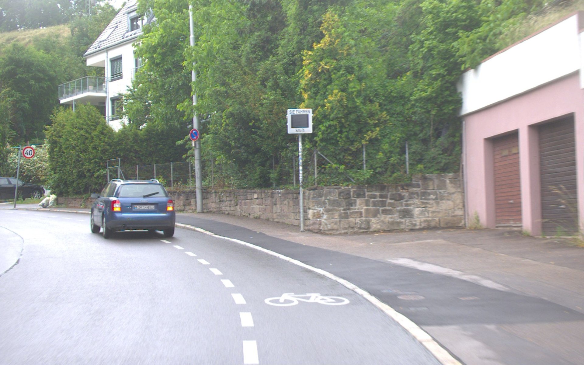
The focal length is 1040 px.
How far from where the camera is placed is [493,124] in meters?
24.5

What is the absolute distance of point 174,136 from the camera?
47432 millimetres

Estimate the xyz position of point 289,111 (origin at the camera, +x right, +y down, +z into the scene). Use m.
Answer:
(-0.03, -1.82, 28.47)

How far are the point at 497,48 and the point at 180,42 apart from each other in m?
22.1

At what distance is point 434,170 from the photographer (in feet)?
87.8

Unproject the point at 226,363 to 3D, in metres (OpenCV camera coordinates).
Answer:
(-0.51, 1.48, 8.39)

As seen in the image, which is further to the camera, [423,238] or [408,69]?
[408,69]

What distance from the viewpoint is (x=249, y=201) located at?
108 feet

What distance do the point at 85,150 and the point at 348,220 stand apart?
23837mm

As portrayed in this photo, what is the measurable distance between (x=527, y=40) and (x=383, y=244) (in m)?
6.00

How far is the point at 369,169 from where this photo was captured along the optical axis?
27.3 metres

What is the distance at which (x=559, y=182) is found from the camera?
2111 cm

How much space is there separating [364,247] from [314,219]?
589 cm

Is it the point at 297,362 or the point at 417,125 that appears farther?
the point at 417,125

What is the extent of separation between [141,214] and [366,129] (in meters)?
6.39

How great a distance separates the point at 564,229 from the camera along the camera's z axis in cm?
2065

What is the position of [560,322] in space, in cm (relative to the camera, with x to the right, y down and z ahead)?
(268, 141, 1034)

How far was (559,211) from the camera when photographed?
69.3 ft

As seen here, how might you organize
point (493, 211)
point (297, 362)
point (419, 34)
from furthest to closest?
point (419, 34), point (493, 211), point (297, 362)

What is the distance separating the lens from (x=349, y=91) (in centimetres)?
2672

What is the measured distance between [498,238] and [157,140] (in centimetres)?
2773

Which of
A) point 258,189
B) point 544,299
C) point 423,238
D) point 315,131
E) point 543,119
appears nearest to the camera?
point 544,299

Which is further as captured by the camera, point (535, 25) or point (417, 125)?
point (417, 125)
